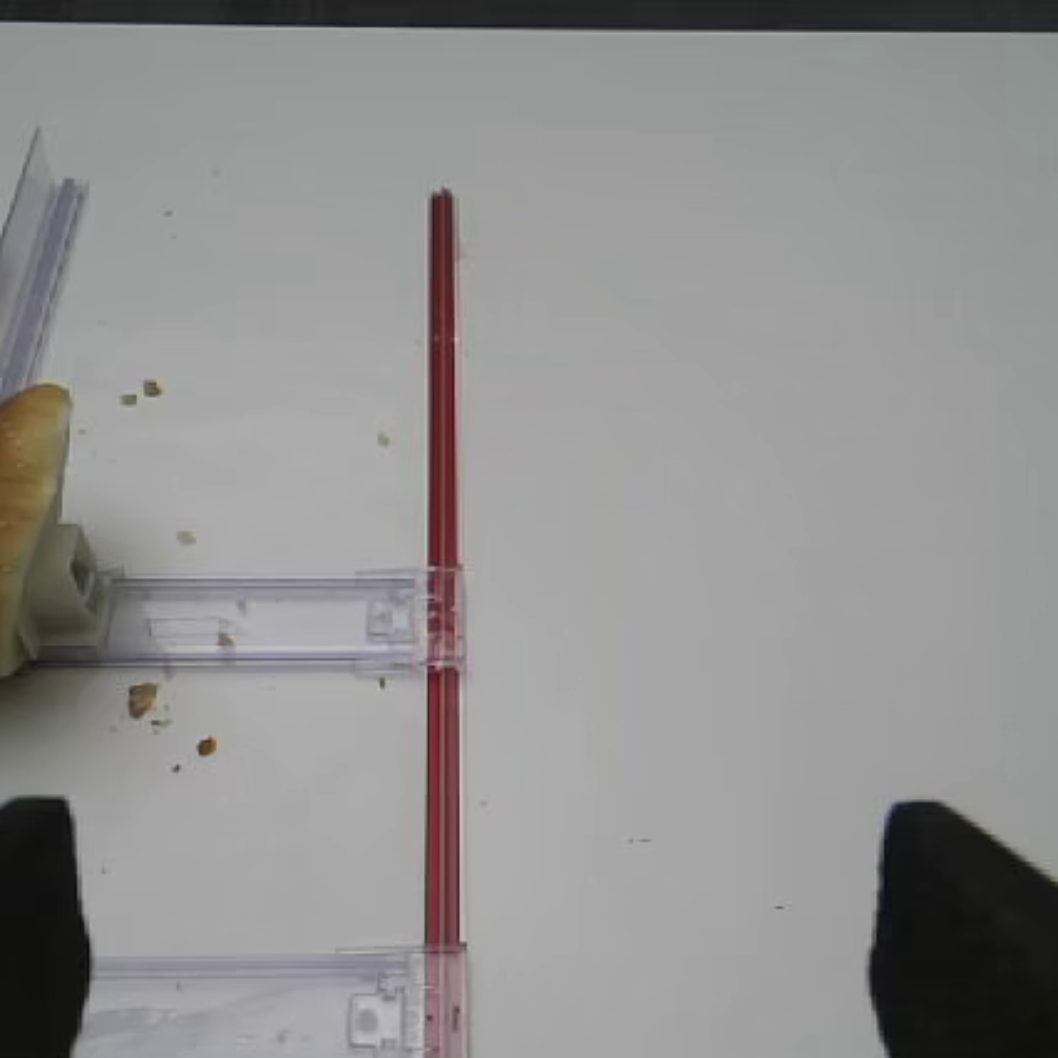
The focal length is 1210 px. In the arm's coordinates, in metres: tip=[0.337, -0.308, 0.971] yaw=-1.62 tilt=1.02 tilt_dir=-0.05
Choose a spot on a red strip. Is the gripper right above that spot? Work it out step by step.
Red strip: pixel (443, 825)
Going straight down, the gripper lands: below the image
Error right in the image ≈ -0.009 m
Error up in the image ≈ 0.110 m
Image right, in the arm's axes = (cos(yaw), sin(yaw)) = (cos(-1.62), sin(-1.62)) = (-0.049, -0.999)
Image up, in the arm's axes = (-sin(yaw), cos(yaw)) = (0.999, -0.049)
Move = error right × image right + error up × image up = -0.009 × (-0.049, -0.999) + 0.110 × (0.999, -0.049) = (0.110, 0.004) m
Goal = tip + move = (0.337, -0.308) + (0.110, 0.004) = (0.447, -0.304) m
Length of the move = √(0.110² + 0.004²) = 0.110 m
Lined up (within 0.02 m)? 0.110 ≥ 0.02, so no
